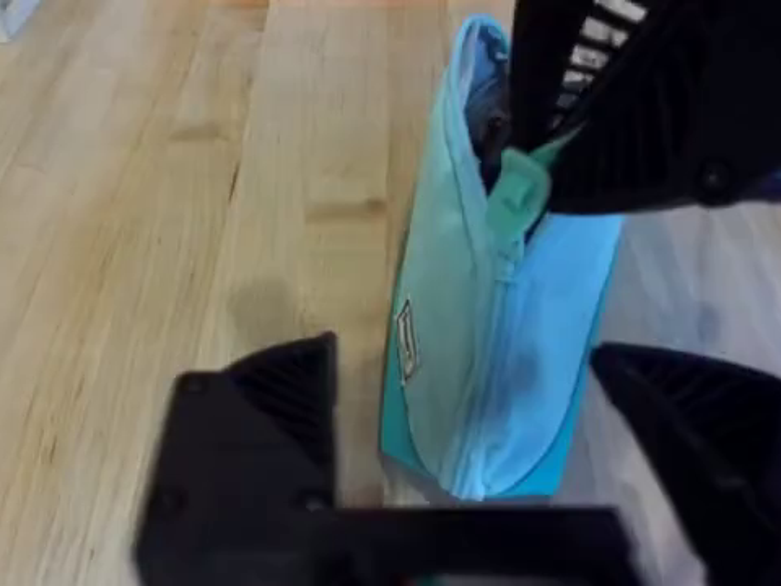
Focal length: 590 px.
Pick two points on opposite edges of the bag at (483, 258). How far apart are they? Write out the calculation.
True size: about 8.1 cm
Endpoints: (408, 243), (605, 284)
Size in the image = sqrt((605 - 408)^2 + (284 - 243)^2) = 201 px
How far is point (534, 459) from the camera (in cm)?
23.2
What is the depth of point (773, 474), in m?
0.136
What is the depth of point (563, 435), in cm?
25.0
